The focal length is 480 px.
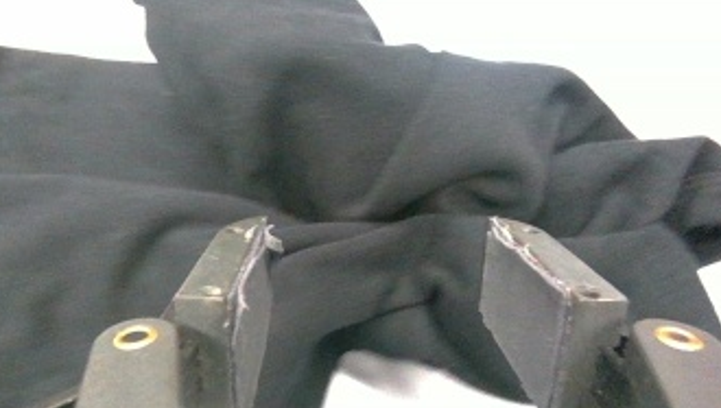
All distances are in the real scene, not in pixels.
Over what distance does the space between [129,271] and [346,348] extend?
0.260ft

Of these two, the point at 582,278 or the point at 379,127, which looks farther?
the point at 379,127

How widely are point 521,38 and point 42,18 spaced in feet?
0.841

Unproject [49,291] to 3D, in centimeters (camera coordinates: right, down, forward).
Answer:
(-10.3, 2.9, 15.1)

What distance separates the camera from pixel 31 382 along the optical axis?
13.1cm

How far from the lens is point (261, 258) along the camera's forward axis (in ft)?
0.286

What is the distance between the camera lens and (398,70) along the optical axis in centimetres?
16.8

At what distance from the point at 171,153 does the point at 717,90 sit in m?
0.260

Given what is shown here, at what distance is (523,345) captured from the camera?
0.278 feet

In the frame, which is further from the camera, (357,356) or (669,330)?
(357,356)

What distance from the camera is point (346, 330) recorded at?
15.6 cm

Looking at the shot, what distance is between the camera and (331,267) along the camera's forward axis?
150 millimetres

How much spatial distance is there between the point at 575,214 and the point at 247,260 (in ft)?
0.446

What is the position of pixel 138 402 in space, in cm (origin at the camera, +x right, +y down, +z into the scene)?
(-2.6, 2.3, 5.3)

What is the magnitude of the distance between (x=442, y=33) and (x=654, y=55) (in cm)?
10.9

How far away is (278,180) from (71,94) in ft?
0.393

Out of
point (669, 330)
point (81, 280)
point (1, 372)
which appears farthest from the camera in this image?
point (81, 280)

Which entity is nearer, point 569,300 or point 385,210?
point 569,300

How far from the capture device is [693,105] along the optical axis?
0.233 m

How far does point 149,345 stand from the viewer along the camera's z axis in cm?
6.3

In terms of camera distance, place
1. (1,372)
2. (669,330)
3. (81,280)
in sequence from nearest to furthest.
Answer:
(669,330) < (1,372) < (81,280)

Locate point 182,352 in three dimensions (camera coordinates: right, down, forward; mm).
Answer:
(-26, 21, 66)

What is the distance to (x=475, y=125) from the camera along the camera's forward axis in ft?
0.544
